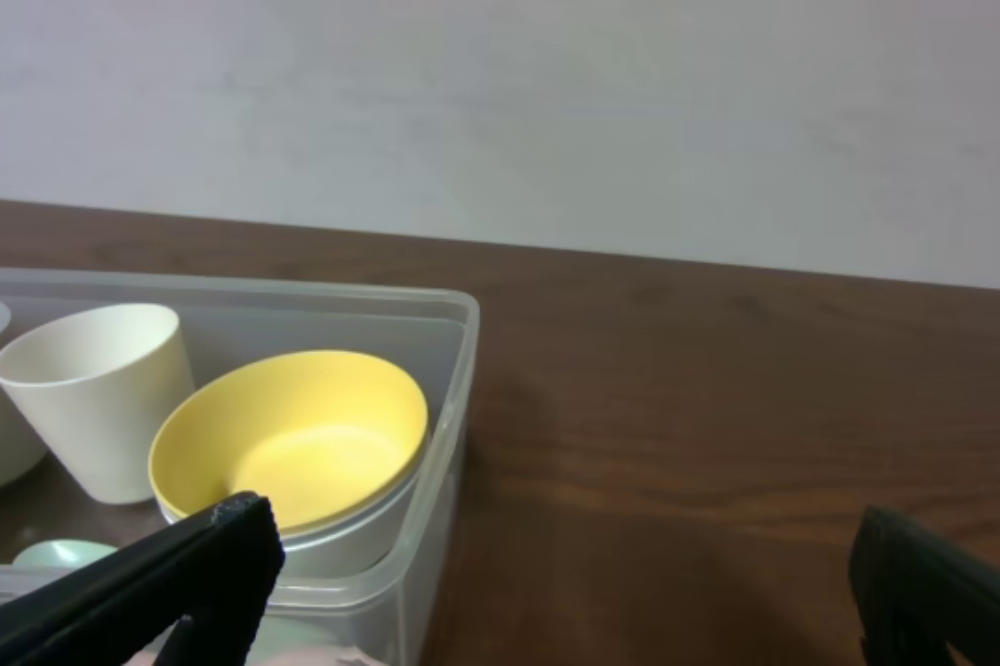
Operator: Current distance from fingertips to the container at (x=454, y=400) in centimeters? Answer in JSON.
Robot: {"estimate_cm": 16.3}
